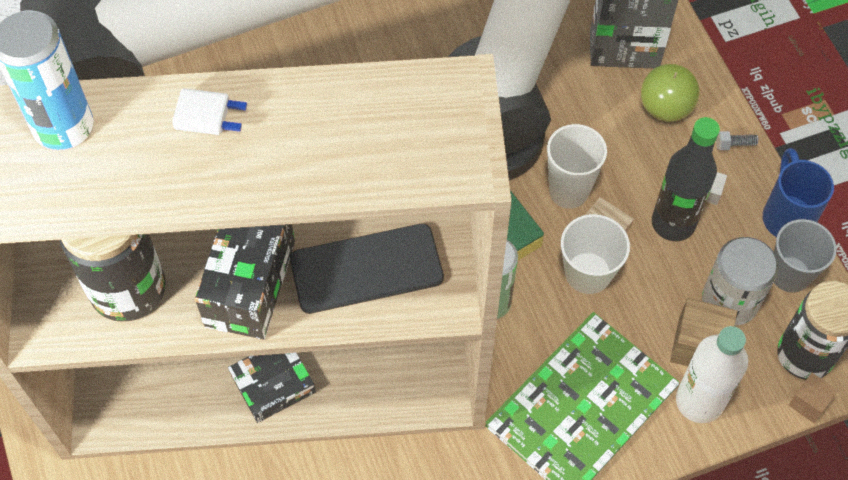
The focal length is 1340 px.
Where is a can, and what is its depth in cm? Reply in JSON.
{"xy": [741, 277], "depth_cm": 161.1}
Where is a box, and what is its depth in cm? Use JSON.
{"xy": [271, 383], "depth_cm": 161.9}
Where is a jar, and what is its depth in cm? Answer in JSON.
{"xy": [816, 332], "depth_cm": 155.7}
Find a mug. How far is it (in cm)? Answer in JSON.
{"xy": [801, 189], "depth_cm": 176.3}
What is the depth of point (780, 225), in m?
1.734
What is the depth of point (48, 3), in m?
1.401
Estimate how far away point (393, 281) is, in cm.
139.7
